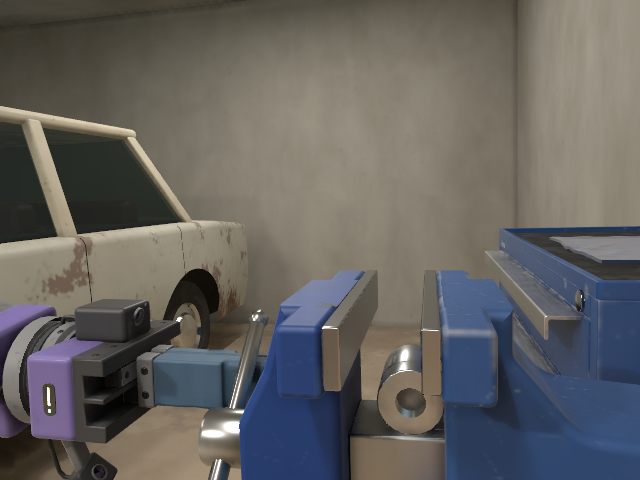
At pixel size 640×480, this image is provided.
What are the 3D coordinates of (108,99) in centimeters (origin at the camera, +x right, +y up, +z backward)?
(-179.6, 119.3, -450.3)

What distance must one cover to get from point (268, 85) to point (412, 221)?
1565 mm

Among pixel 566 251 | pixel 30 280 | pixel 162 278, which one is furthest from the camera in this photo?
pixel 162 278

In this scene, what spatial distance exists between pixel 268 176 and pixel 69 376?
4.034 meters

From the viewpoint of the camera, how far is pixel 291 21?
162.60 inches

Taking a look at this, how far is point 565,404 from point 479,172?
3.910 metres

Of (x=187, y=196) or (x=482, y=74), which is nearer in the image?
(x=482, y=74)

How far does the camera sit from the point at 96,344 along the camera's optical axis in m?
0.323

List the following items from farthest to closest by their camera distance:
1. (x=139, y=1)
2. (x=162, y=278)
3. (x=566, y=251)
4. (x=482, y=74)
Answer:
(x=139, y=1)
(x=482, y=74)
(x=162, y=278)
(x=566, y=251)

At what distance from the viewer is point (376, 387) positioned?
2.883 metres

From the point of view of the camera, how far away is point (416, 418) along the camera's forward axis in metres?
0.241

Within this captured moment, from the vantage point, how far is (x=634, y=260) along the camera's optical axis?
621mm

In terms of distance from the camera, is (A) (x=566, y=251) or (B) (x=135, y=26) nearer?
(A) (x=566, y=251)

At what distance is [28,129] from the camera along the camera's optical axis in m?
2.121

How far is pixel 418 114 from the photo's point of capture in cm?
399.9

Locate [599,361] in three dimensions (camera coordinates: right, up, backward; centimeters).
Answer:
(24.6, -10.7, -46.7)

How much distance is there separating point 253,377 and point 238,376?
0.017 meters

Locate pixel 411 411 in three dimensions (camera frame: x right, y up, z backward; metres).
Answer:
(0.043, -0.080, -0.248)

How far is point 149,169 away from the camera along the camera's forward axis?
2.867m

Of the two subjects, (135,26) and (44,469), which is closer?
(44,469)

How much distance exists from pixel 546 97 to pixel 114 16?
11.467 feet

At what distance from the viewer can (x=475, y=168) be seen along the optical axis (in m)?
3.951

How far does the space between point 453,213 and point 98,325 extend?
152.27 inches
